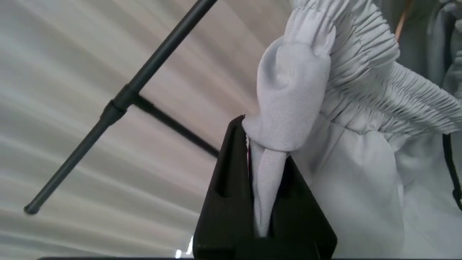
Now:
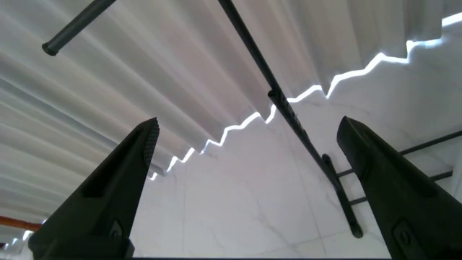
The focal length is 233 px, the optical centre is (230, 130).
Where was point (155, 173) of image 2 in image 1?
out of view
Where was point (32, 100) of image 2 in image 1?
[18, 241]
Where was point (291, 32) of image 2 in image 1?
[250, 105]
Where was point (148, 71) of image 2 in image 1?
[131, 177]
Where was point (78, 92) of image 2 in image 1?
[66, 218]
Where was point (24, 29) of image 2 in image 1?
[6, 177]
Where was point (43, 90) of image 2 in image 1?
[29, 227]
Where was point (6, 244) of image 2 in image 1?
out of view
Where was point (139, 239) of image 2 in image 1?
out of view
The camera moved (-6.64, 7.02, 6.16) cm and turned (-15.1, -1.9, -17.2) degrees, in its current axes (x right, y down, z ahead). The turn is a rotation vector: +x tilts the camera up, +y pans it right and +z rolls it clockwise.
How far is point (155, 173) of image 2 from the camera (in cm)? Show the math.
In image 1: out of view, so can't triangulate
Depth ~ 182.0 cm
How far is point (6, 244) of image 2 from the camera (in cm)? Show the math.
In image 1: out of view, so can't triangulate
Depth ~ 242.8 cm
